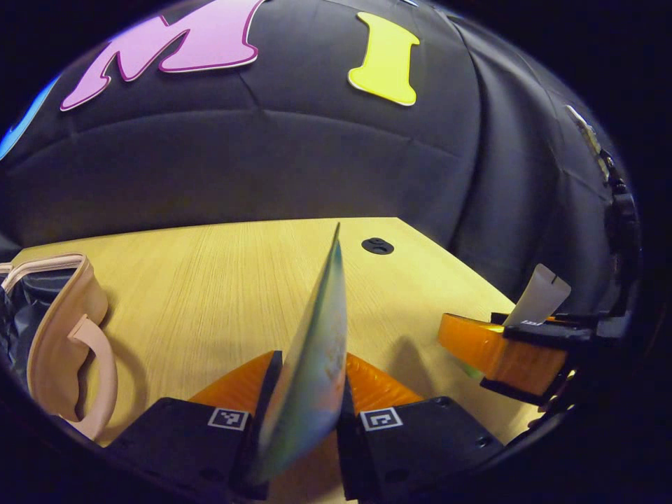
Of the two, pixel (360, 345) and the counter @ (210, 280), which one is farther back?
Answer: The counter @ (210, 280).
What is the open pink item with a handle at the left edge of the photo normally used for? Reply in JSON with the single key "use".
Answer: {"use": "holding and carrying things"}
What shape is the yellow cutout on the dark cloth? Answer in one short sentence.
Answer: It is shaped like a capital letter I.
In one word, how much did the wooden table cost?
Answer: Unknown
